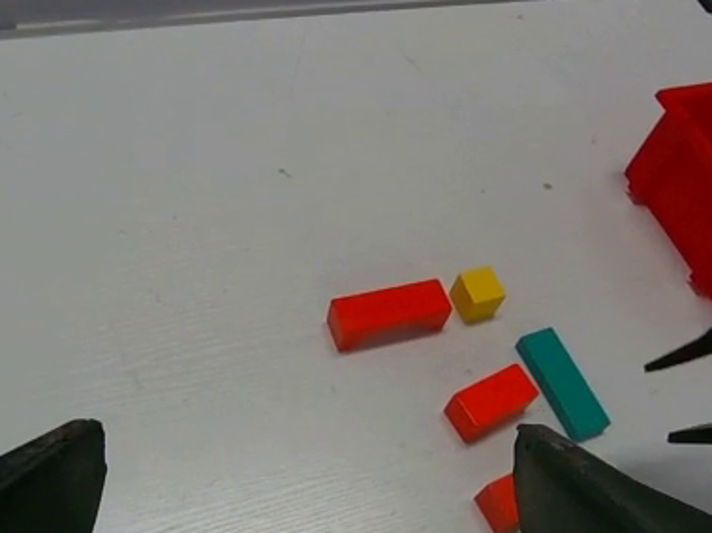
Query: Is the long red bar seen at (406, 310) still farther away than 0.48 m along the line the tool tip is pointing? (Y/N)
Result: N
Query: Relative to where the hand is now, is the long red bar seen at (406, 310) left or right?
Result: Looks like right.
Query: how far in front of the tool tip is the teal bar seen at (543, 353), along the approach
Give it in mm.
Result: About 226 mm along the axis.
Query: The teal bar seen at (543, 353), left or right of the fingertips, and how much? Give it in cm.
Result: Just about 14.2 cm right.
